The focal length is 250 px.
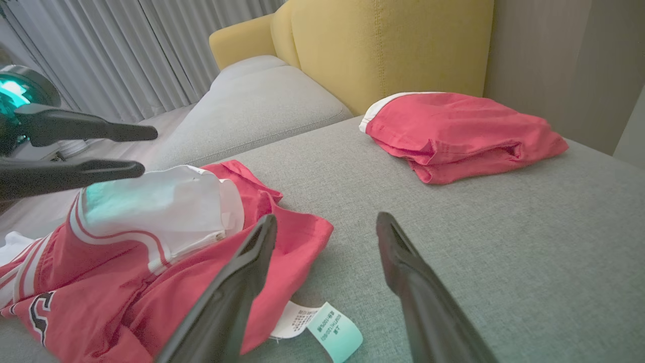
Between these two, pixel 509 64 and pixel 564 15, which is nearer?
pixel 564 15

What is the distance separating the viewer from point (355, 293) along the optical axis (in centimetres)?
17.2

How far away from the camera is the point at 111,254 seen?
204 millimetres

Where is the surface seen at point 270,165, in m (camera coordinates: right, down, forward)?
(-0.072, -0.050, 0.344)

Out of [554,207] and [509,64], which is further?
[509,64]

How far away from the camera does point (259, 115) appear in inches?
25.36

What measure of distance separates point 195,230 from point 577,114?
68.3 cm

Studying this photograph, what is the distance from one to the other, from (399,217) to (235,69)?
210.0 cm

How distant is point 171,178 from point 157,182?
0.50 inches

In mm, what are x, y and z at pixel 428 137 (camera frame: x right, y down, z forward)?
(108, -66, 253)

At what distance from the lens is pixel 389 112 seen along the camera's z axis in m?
0.311

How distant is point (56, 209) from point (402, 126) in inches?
82.42

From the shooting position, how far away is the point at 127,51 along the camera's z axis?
2.836 metres

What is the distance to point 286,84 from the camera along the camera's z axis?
87.9 cm

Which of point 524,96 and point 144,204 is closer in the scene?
point 144,204

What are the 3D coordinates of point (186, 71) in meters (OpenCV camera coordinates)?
(-1.732, -1.647, 3.091)

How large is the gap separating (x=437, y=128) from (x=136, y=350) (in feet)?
1.004

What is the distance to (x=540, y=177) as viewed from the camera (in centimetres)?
22.3

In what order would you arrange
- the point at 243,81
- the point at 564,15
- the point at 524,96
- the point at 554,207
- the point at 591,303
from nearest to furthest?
the point at 591,303 → the point at 554,207 → the point at 564,15 → the point at 524,96 → the point at 243,81

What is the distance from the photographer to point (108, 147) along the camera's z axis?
2430 mm

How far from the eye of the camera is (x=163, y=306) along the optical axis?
0.166 meters

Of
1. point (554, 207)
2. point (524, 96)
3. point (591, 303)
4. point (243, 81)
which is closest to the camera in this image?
point (591, 303)

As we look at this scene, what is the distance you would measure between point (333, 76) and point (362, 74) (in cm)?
24.3
